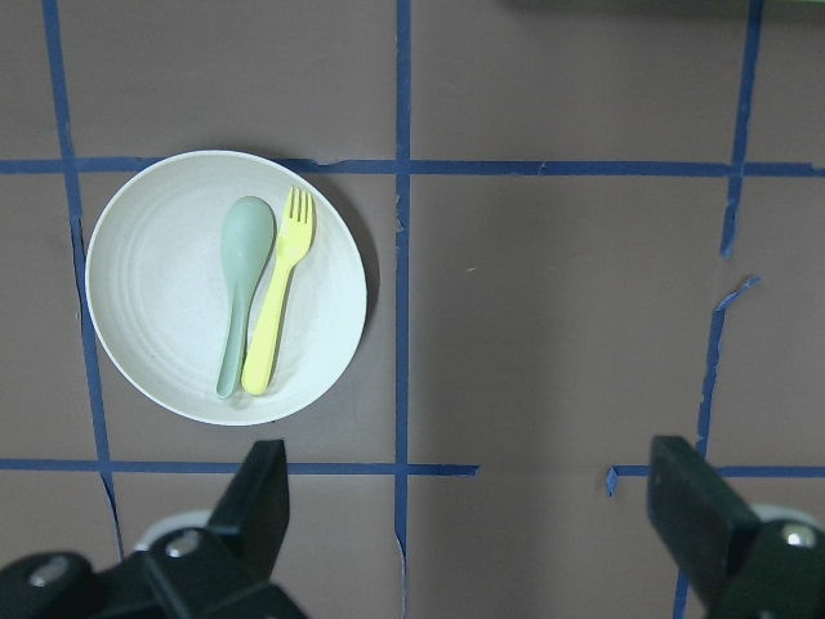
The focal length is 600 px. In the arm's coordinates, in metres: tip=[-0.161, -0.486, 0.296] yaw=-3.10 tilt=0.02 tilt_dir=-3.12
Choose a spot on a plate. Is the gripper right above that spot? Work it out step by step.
Plate: at (155, 297)
Going straight down, the gripper lands at: (438, 278)
Gap right in the image ≈ -0.211 m
Gap up in the image ≈ -0.009 m
Image right, in the arm's axes = (cos(yaw), sin(yaw)) = (cos(-3.10), sin(-3.10)) = (-0.999, -0.042)
Image up, in the arm's axes = (-sin(yaw), cos(yaw)) = (0.042, -0.999)
Move = gap right × image right + gap up × image up = -0.211 × (-0.999, -0.042) + (-0.009) × (0.042, -0.999) = (0.210, 0.018) m
New position = tip + move = (-0.161, -0.486) + (0.210, 0.018) = (0.049, -0.468) m
Length of the move = √(0.210² + 0.018²) = 0.211 m
Lined up (within 0.02 m)? 0.211 ≥ 0.02, so no
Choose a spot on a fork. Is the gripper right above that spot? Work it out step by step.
Fork: at (277, 311)
Going straight down, the gripper lands at: (438, 278)
Gap right in the image ≈ -0.118 m
Gap up in the image ≈ -0.020 m
Image right, in the arm's axes = (cos(yaw), sin(yaw)) = (cos(-3.10), sin(-3.10)) = (-0.999, -0.042)
Image up, in the arm's axes = (-sin(yaw), cos(yaw)) = (0.042, -0.999)
Move = gap right × image right + gap up × image up = -0.118 × (-0.999, -0.042) + (-0.020) × (0.042, -0.999) = (0.117, 0.025) m
New position = tip + move = (-0.161, -0.486) + (0.117, 0.025) = (-0.044, -0.461) m
Length of the move = √(0.117² + 0.025²) = 0.120 m
Lined up (within 0.02 m)? 0.120 ≥ 0.02, so no
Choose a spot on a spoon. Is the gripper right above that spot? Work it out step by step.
Spoon: at (240, 283)
Going straight down, the gripper lands at: (438, 278)
Gap right in the image ≈ -0.143 m
Gap up in the image ≈ 0.002 m
Image right, in the arm's axes = (cos(yaw), sin(yaw)) = (cos(-3.10), sin(-3.10)) = (-0.999, -0.042)
Image up, in the arm's axes = (-sin(yaw), cos(yaw)) = (0.042, -0.999)
Move = gap right × image right + gap up × image up = -0.143 × (-0.999, -0.042) + 0.002 × (0.042, -0.999) = (0.143, 0.004) m
New position = tip + move = (-0.161, -0.486) + (0.143, 0.004) = (-0.018, -0.482) m
Length of the move = √(0.143² + 0.004²) = 0.143 m
Lined up (within 0.02 m)? 0.143 ≥ 0.02, so no
